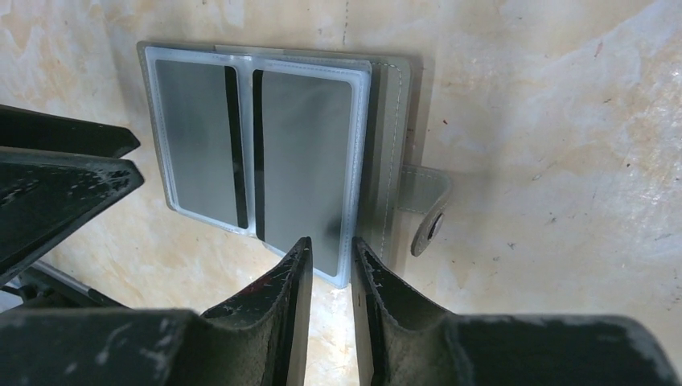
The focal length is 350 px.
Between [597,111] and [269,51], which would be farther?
[269,51]

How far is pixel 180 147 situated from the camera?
0.194 meters

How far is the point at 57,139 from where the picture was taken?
0.186 m

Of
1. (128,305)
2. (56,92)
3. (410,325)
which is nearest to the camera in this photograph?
(410,325)

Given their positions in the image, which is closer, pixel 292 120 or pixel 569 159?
pixel 569 159

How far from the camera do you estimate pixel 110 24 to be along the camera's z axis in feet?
0.674

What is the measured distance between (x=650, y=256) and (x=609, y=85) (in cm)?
5.9

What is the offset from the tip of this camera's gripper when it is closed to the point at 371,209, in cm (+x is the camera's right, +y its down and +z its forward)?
(1.7, -1.4, 0.4)

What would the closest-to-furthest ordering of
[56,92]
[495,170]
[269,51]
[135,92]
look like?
1. [495,170]
2. [269,51]
3. [135,92]
4. [56,92]

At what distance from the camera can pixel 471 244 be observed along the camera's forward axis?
0.144 metres

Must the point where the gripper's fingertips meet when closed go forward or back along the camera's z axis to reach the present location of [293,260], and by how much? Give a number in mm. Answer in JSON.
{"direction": "back", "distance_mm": 38}

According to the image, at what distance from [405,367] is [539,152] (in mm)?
101

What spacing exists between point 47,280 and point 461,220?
0.457 m

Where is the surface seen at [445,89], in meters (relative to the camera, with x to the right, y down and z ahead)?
(0.039, -0.039, 0.129)

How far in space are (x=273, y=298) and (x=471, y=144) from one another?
0.092 metres

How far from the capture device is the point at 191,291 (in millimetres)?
264

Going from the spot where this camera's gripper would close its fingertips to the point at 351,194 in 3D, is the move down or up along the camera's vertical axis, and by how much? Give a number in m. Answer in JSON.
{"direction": "up", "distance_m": 0.021}

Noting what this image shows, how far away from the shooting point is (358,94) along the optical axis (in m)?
0.128

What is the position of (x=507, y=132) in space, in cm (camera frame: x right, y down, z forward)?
(5.9, -2.3, 12.3)

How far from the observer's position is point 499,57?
0.117 m

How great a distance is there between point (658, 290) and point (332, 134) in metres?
0.127

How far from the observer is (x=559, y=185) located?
0.121 meters

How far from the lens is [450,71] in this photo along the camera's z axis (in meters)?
0.126

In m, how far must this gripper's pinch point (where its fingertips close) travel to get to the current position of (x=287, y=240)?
0.033

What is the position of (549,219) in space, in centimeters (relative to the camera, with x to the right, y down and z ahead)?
(7.6, 0.9, 12.6)

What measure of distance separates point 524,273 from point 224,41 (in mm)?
172

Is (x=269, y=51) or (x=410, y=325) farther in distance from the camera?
(x=269, y=51)
